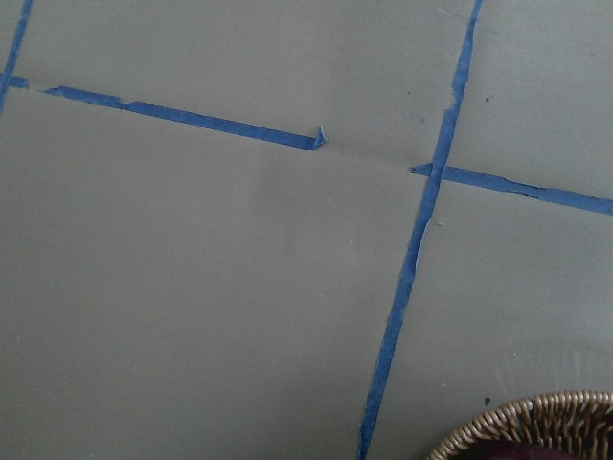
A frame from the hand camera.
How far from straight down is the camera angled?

13 degrees

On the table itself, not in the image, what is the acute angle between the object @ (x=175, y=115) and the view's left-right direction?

13 degrees

